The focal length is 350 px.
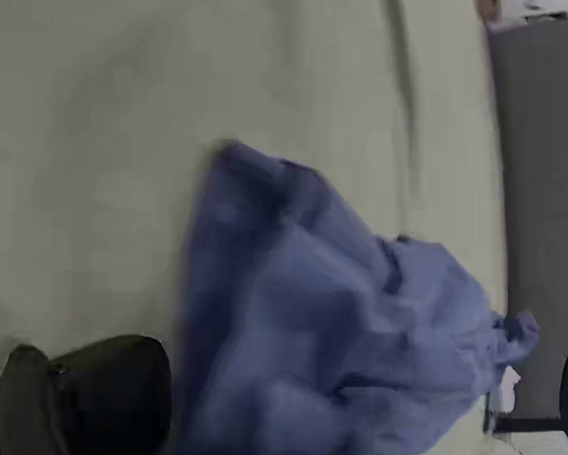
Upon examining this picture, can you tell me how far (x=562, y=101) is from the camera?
87.3 centimetres

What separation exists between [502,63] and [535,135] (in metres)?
0.355

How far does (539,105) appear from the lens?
3.038 feet

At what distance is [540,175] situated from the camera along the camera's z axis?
34.75 inches

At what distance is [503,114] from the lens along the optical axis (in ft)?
3.306

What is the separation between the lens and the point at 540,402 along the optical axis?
0.735 meters

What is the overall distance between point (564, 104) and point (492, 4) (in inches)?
198.11

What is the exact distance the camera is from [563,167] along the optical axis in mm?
836

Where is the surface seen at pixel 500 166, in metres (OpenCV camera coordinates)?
(0.690, -0.183, 0.974)

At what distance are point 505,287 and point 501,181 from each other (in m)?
0.345

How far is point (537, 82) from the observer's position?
3.103ft

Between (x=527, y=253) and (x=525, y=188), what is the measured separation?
210 mm

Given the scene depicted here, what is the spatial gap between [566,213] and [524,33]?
77.5cm

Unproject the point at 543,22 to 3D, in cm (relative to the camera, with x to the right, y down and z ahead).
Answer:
(99.8, -79.9, 96.3)

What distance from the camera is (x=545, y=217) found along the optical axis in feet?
2.784

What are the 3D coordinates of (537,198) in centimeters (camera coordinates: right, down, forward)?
(75.4, -6.7, 87.7)

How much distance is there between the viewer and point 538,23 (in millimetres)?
976
